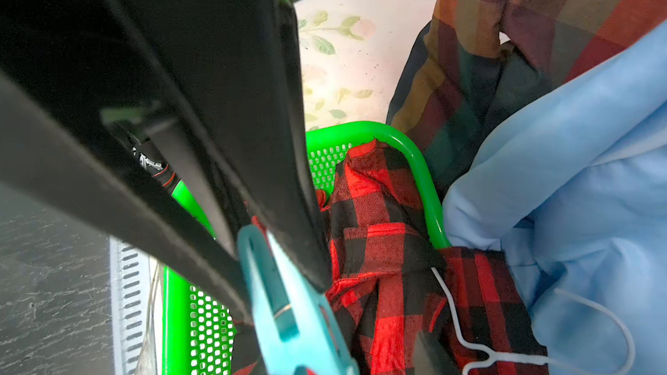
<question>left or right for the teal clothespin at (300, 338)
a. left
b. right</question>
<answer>a</answer>
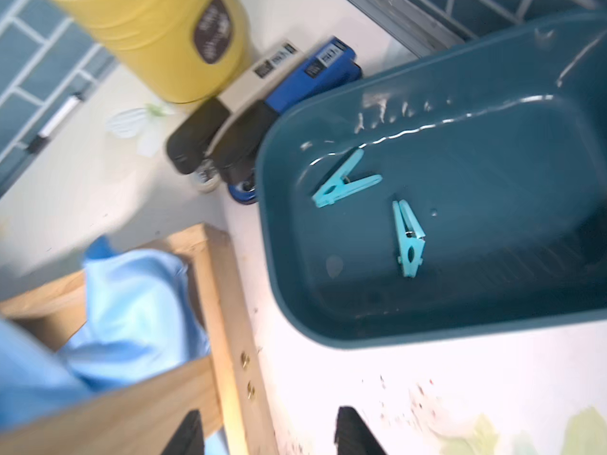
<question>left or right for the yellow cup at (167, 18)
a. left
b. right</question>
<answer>a</answer>
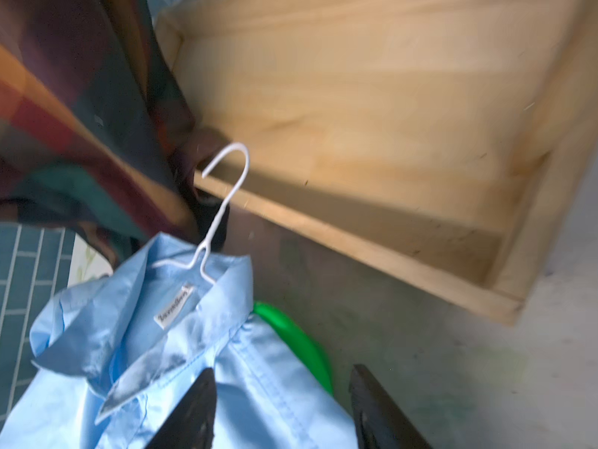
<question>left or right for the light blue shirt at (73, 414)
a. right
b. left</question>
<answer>b</answer>
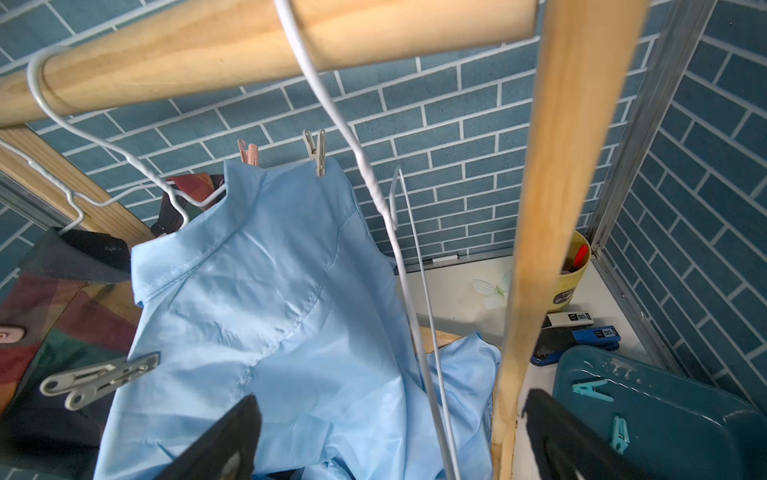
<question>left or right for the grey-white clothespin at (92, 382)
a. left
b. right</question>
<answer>a</answer>
